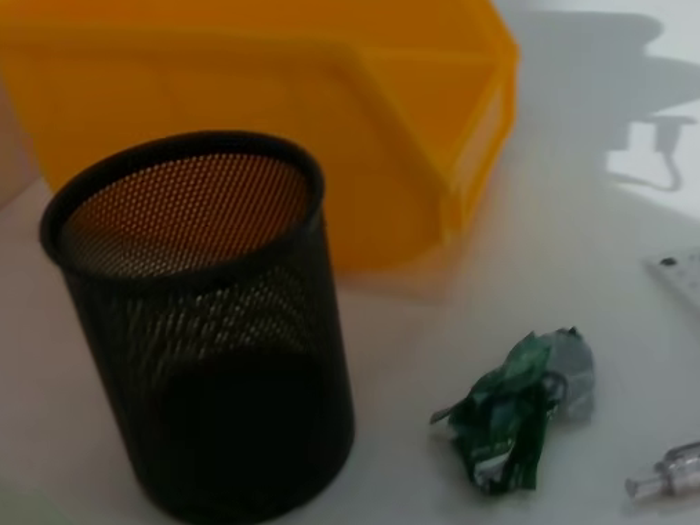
<question>The pen holder width, in centimeters?</question>
<answer>7.3 centimetres</answer>
<question>Check the length of the pen holder. Answer in centimeters.</question>
<answer>12.8 centimetres</answer>
<question>how far is it the bin at (264, 67) to the pen holder at (200, 330)
Answer in centimeters.</question>
<answer>12.9 centimetres</answer>
